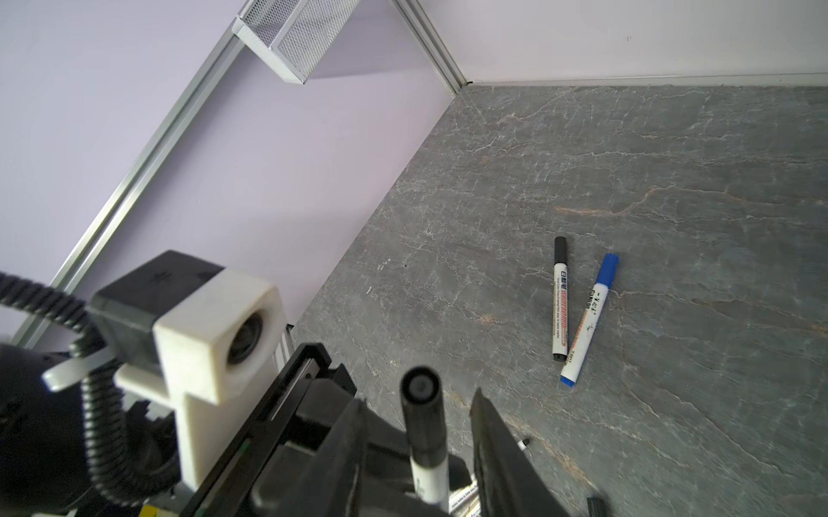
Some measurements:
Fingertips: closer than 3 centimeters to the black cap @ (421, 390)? Yes.
